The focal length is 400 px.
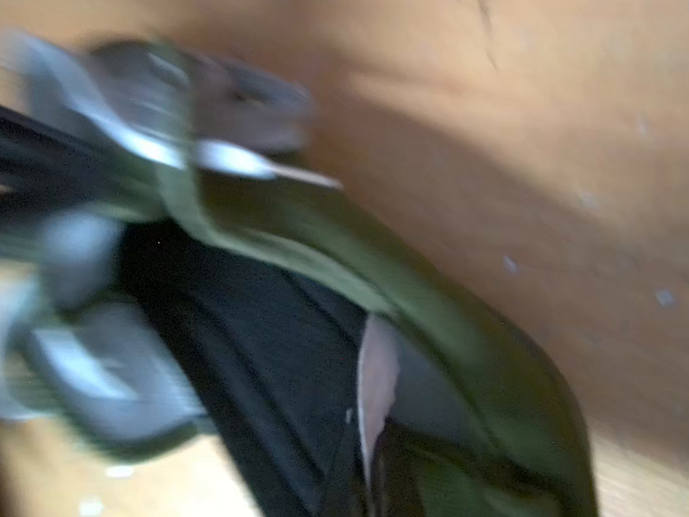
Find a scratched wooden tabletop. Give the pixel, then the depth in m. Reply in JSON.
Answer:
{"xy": [644, 78], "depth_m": 0.129}

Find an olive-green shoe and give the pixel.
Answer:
(458,331)

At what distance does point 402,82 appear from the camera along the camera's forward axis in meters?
0.161

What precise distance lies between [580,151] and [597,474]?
0.323 ft

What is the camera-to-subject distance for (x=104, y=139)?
105mm

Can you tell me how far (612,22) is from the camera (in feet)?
0.437

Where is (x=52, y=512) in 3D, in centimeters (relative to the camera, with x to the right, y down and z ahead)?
(-15.1, 12.1, 22.4)

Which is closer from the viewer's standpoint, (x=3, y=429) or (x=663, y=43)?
(x=663, y=43)

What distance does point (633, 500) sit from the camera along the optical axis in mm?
128

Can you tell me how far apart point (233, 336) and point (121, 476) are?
0.109m

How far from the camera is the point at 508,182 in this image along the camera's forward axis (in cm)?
14.5

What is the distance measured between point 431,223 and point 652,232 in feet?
0.235

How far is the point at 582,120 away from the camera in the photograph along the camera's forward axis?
0.136 m

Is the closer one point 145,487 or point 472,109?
point 472,109

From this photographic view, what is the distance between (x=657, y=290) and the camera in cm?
12.7

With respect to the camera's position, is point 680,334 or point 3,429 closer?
point 680,334

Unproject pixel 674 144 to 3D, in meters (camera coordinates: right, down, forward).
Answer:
(0.108, -0.035, 0.126)

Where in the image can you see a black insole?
[259, 344]

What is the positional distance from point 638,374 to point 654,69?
0.094m

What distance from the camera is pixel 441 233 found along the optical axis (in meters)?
0.153
